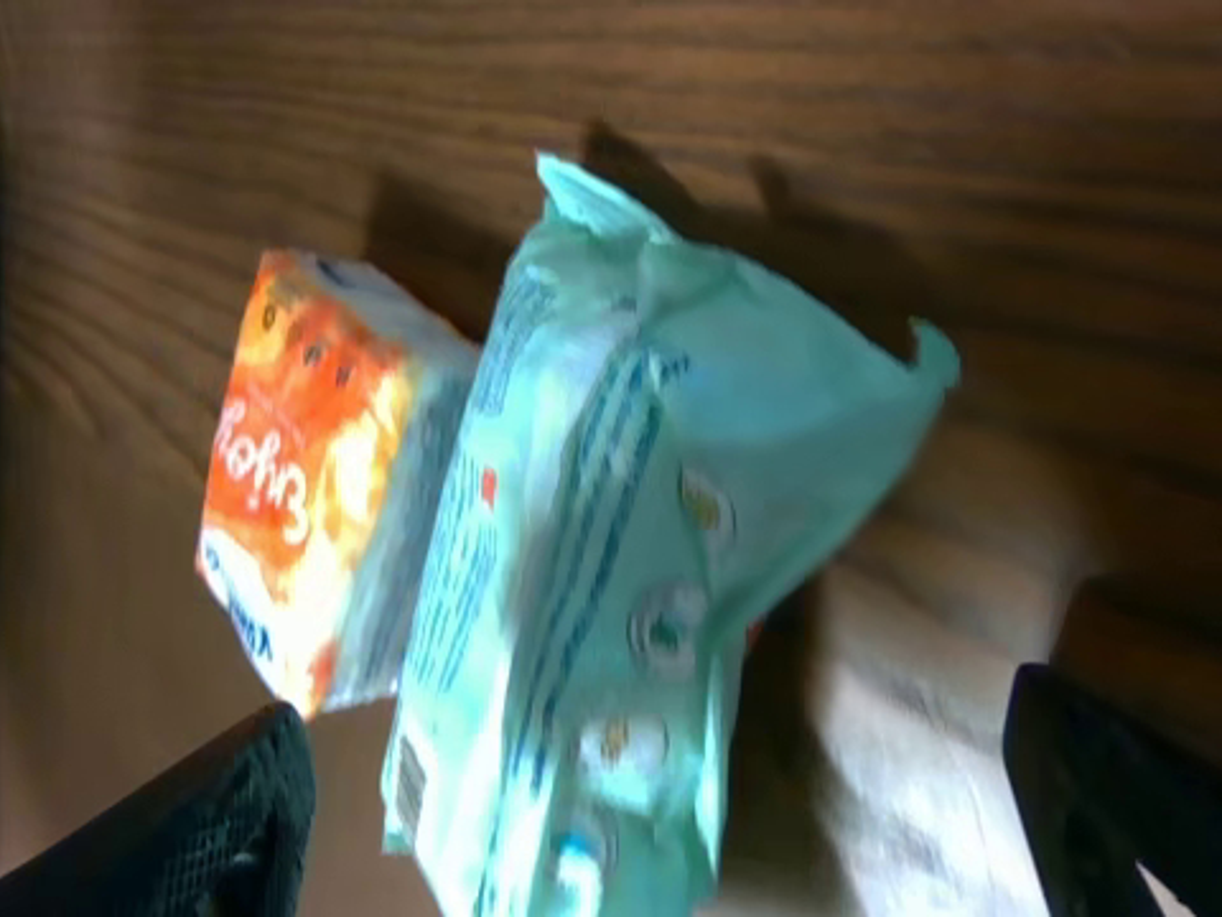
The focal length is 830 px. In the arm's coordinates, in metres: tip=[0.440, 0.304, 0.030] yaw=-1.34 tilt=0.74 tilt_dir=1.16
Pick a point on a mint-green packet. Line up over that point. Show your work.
Mint-green packet: pixel (696, 424)
Going straight down, the gripper lands at: (675, 736)
Error right in the image ≈ 0.007 m
Error up in the image ≈ 0.038 m
Image right, in the arm's axes = (cos(yaw), sin(yaw)) = (cos(-1.34), sin(-1.34)) = (0.229, -0.973)
Image up, in the arm's axes = (-sin(yaw), cos(yaw)) = (0.973, 0.229)
Move = error right * image right + error up * image up = 0.007 * (0.229, -0.973) + 0.038 * (0.973, 0.229) = (0.039, 0.002) m
Target = tip + move = (0.440, 0.304) + (0.039, 0.002) = (0.479, 0.306) m
Distance to move = sqrt(0.039^2 + 0.002^2) = 0.039 m
Lined up before moving (within 0.02 m)? 0.039 >= 0.02, so no
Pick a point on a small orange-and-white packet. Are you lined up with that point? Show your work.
Small orange-and-white packet: pixel (350, 380)
Going straight down, the gripper lands at: (675, 736)
Error right in the image ≈ -0.060 m
Error up in the image ≈ 0.046 m
Image right, in the arm's axes = (cos(yaw), sin(yaw)) = (cos(-1.34), sin(-1.34)) = (0.229, -0.973)
Image up, in the arm's axes = (-sin(yaw), cos(yaw)) = (0.973, 0.229)
Move = error right * image right + error up * image up = -0.060 * (0.229, -0.973) + 0.046 * (0.973, 0.229) = (0.031, 0.069) m
Target = tip + move = (0.440, 0.304) + (0.031, 0.069) = (0.471, 0.373) m
Distance to move = sqrt(0.031^2 + 0.069^2) = 0.076 m
Lined up (within 0.02 m)? 0.076 >= 0.02, so no
